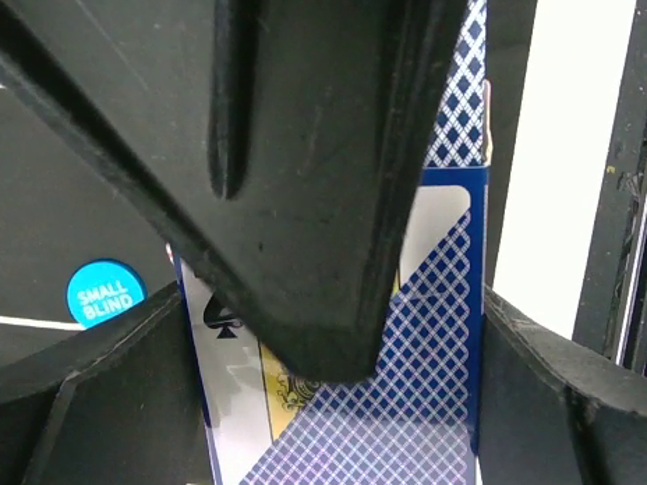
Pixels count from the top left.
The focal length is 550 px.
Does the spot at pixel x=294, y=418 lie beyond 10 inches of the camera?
No
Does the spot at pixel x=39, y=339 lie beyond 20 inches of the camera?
No
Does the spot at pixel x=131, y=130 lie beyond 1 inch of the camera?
Yes
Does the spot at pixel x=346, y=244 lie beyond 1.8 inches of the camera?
Yes
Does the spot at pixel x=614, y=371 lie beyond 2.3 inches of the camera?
Yes
